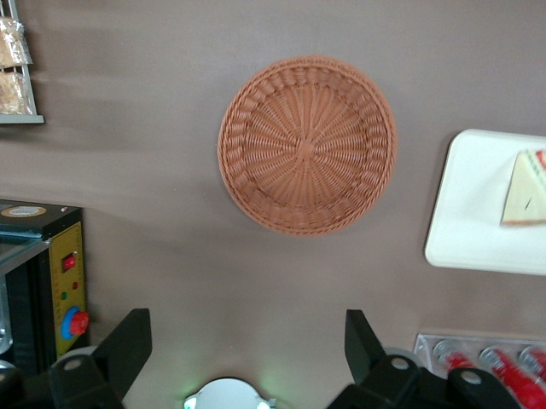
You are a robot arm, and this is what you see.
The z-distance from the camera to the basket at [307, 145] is 577 mm.
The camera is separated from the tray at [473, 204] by 633 mm.
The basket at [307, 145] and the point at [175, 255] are 328 mm apart.
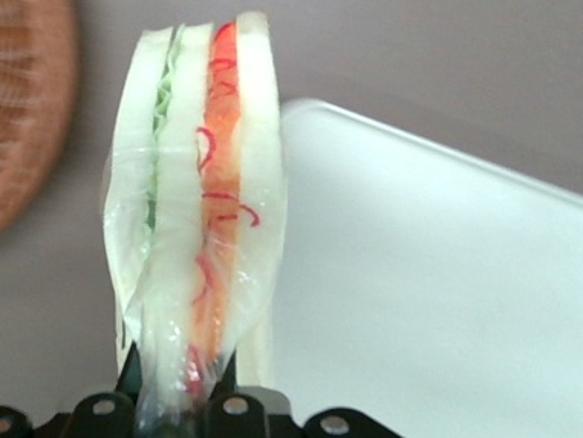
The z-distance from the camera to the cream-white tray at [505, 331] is 439 mm.
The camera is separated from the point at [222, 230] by 154 mm.
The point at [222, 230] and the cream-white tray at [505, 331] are 338 mm apart.
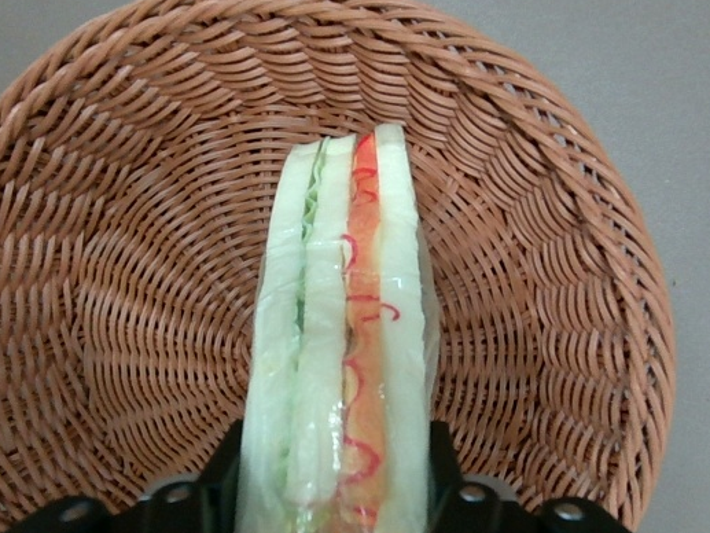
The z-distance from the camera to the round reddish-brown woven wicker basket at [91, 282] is 256 mm.
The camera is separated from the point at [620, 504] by 188 mm.
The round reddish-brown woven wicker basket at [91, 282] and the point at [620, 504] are 244 mm apart.
